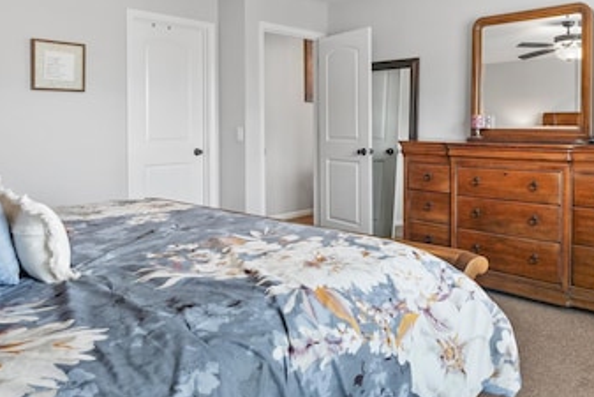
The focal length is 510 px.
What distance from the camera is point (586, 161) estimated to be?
2.92m

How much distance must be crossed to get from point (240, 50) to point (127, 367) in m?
3.83

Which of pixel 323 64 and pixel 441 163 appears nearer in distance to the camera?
pixel 441 163

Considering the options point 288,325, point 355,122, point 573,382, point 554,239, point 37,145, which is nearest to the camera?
point 288,325

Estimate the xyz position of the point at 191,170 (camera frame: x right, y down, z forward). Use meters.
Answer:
(-0.94, -0.28, 4.72)

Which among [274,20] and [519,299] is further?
[274,20]

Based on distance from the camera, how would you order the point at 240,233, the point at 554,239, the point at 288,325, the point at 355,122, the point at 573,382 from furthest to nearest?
1. the point at 355,122
2. the point at 554,239
3. the point at 573,382
4. the point at 240,233
5. the point at 288,325

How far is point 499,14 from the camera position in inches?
146

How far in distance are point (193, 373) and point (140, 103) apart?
370 centimetres

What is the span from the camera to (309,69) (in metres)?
6.33

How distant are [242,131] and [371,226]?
1.44 meters

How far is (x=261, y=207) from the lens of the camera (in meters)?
4.67

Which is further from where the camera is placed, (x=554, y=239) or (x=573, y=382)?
(x=554, y=239)

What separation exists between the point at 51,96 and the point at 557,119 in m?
3.65

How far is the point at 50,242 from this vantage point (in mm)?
1505

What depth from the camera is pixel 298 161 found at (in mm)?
6314

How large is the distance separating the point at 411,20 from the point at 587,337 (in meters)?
2.86

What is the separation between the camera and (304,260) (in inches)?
60.6

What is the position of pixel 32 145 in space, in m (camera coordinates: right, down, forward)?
(-1.86, -0.40, 3.78)

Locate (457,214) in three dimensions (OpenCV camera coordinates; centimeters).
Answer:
(113, 10, 355)

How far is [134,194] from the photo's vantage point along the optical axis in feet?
14.3

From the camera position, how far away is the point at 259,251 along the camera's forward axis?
66.0 inches

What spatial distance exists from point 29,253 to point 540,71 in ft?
11.1
